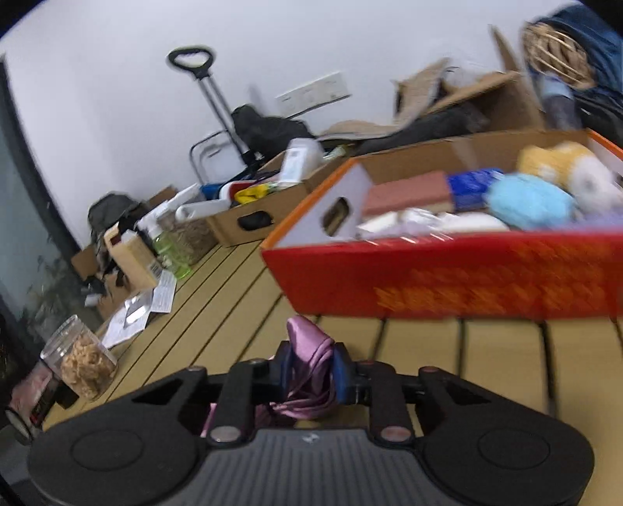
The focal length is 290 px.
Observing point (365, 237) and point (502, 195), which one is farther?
point (365, 237)

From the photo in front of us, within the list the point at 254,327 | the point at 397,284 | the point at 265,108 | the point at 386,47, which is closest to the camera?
the point at 397,284

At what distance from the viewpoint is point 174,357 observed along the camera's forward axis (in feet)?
0.941

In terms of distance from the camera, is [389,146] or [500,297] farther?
[389,146]

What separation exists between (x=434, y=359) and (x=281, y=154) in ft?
2.003

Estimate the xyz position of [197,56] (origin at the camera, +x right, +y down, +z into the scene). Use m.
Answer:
(-0.401, -0.782, 0.725)

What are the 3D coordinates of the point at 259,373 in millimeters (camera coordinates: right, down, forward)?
(-18, 32, 95)

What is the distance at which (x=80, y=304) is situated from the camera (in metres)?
1.350

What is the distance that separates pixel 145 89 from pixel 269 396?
147.8cm

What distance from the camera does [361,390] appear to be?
8.9 centimetres

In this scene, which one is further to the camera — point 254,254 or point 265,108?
point 265,108

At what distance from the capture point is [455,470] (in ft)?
0.138

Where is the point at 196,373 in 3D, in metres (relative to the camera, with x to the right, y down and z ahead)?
(-0.037, 0.030, 0.085)

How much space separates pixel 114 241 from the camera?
1.502ft

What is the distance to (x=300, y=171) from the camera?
37.2 centimetres

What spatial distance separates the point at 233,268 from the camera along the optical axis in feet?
1.346

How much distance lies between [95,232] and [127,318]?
1.181 meters

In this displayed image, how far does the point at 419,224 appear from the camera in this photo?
0.216 meters

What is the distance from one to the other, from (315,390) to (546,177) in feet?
0.961

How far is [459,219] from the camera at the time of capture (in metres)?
0.204

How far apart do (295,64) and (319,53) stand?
0.309 feet

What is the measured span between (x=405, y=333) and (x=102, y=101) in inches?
70.97

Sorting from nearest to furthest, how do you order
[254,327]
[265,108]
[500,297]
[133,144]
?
1. [500,297]
2. [254,327]
3. [265,108]
4. [133,144]
